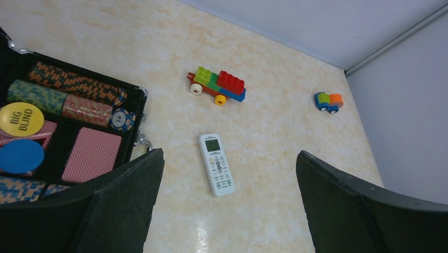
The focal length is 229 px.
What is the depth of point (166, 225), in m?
0.40
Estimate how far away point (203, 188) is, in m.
0.46
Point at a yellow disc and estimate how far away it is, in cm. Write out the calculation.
Pixel: (21, 118)
Endpoints: (22, 102), (22, 137)
Span in the image = 137 - 102 = 35 px
Actual span ≈ 5.1 cm
Distance = focal length · actual span / span in the image = 229 · 5.1 / 35 = 33.4 cm
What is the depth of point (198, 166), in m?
0.47
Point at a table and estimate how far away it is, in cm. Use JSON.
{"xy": [274, 174], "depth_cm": 56.0}
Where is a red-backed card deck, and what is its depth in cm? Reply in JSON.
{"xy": [95, 154], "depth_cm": 36.7}
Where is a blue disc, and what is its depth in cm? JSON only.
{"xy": [19, 156], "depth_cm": 31.6}
